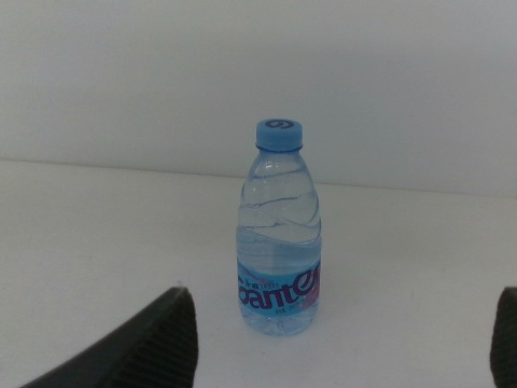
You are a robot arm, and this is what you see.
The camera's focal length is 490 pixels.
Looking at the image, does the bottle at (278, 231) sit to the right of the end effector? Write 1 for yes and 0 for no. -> 0
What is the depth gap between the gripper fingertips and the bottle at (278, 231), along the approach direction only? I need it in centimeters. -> 20.7 cm or so.
